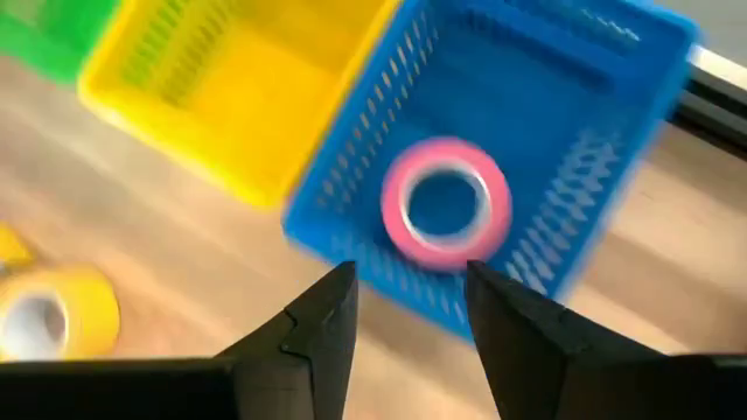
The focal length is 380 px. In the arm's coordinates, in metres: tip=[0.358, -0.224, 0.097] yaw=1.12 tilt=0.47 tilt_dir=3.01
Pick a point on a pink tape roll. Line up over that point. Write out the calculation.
Pink tape roll: at (441, 252)
Where the gripper would land: (426, 261)
Offset right in the image: about 0.007 m
Offset up in the image: about 0.004 m
Image right, in the arm's axes = (cos(yaw), sin(yaw)) = (cos(1.12), sin(1.12)) = (0.436, 0.900)
Image up, in the arm's axes = (-sin(yaw), cos(yaw)) = (-0.900, 0.436)
Move = offset right * image right + offset up * image up = 0.007 * (0.436, 0.900) + 0.004 * (-0.900, 0.436) = (-0.001, 0.008) m
Target = tip + move = (0.358, -0.224) + (-0.001, 0.008) = (0.357, -0.216) m
Distance to move = sqrt((-0.001)^2 + 0.008^2) = 0.008 m
Lined up before moving (within 0.02 m)? 0.008 < 0.02, so yes
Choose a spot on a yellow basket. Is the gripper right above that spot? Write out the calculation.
Yellow basket: at (218, 76)
Where the gripper would land: (426, 261)
Offset right in the image: about -0.123 m
Offset up in the image: about 0.107 m
Image right, in the arm's axes = (cos(yaw), sin(yaw)) = (cos(1.12), sin(1.12)) = (0.436, 0.900)
Image up, in the arm's axes = (-sin(yaw), cos(yaw)) = (-0.900, 0.436)
Move = offset right * image right + offset up * image up = -0.123 * (0.436, 0.900) + 0.107 * (-0.900, 0.436) = (-0.150, -0.064) m
Target = tip + move = (0.358, -0.224) + (-0.150, -0.064) = (0.208, -0.288) m
Distance to move = sqrt((-0.150)^2 + (-0.064)^2) = 0.163 m
Lined up (within 0.02 m)? 0.163 >= 0.02, so no
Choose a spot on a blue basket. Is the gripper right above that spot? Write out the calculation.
Blue basket: at (540, 77)
Where the gripper would land: (426, 261)
Offset right in the image: about 0.061 m
Offset up in the image: about 0.099 m
Image right, in the arm's axes = (cos(yaw), sin(yaw)) = (cos(1.12), sin(1.12)) = (0.436, 0.900)
Image up, in the arm's axes = (-sin(yaw), cos(yaw)) = (-0.900, 0.436)
Move = offset right * image right + offset up * image up = 0.061 * (0.436, 0.900) + 0.099 * (-0.900, 0.436) = (-0.063, 0.098) m
Target = tip + move = (0.358, -0.224) + (-0.063, 0.098) = (0.295, -0.126) m
Distance to move = sqrt((-0.063)^2 + 0.098^2) = 0.117 m
Lined up (within 0.02 m)? 0.117 >= 0.02, so no
